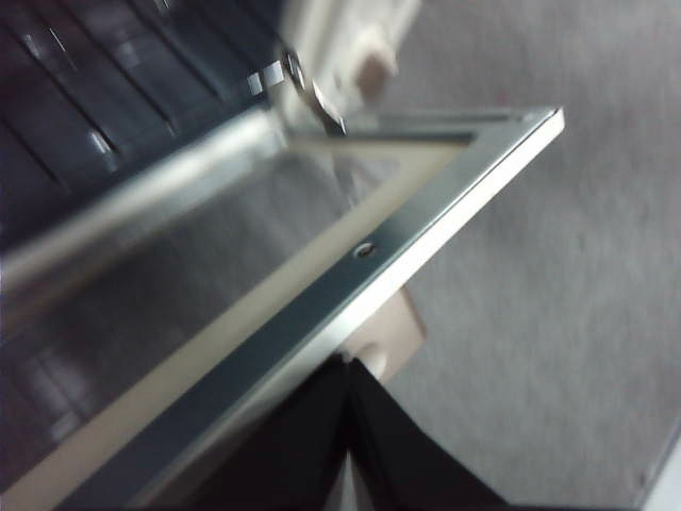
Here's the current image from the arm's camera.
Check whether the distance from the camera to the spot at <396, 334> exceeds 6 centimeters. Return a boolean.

true

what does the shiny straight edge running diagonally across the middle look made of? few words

bare, shiny metal

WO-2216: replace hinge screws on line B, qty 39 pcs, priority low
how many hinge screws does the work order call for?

The work order calls for 39 hinge screws.

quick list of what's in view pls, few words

framed panel, dark ridged surface, grey background, black gripper

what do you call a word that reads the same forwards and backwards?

a palindrome

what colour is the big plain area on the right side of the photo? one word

Grey

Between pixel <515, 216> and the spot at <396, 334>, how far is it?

23.8 centimeters

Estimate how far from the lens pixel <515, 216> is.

35.1 centimeters

